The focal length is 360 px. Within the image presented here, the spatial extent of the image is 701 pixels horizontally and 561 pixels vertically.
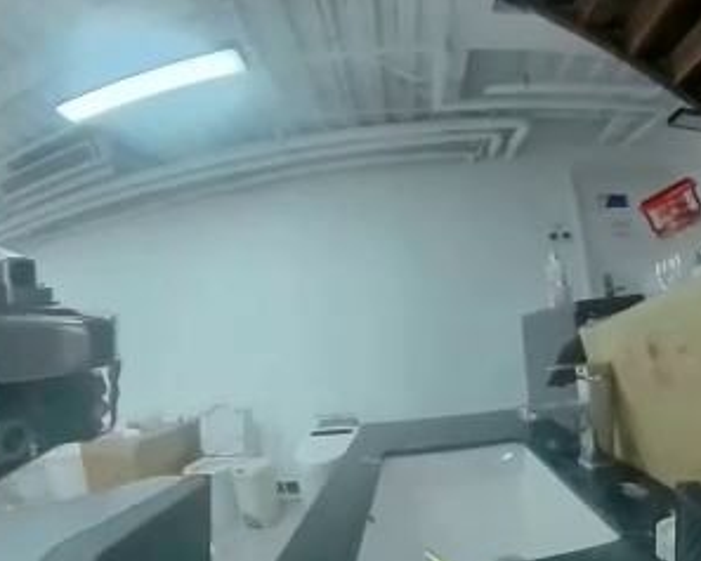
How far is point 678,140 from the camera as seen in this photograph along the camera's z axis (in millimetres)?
2492

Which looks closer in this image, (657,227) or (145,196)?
(657,227)

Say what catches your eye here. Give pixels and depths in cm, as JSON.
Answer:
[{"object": "white sink basin", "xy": [461, 510], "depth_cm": 43.6}, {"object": "faucet", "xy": [588, 416], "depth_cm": 44.4}]

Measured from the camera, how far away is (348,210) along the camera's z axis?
288.4 cm

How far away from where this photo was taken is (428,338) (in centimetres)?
261.0

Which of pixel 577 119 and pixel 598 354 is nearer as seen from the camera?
pixel 598 354

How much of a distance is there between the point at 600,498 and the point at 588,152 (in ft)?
10.640

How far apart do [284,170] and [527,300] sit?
220.1cm

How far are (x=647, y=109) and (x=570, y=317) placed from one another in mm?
2435

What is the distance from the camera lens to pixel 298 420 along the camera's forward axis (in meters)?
2.630

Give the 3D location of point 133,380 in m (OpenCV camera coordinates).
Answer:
(-1.906, 0.821, 2.891)

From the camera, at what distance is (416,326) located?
263.9cm

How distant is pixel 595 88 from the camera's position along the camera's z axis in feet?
6.349

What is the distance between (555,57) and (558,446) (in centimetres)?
259.1

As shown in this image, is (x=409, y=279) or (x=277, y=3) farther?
(x=409, y=279)

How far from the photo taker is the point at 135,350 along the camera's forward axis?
2.941 metres

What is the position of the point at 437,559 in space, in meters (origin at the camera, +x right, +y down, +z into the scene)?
(0.080, 0.291, 0.298)

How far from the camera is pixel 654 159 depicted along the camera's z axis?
8.248 ft
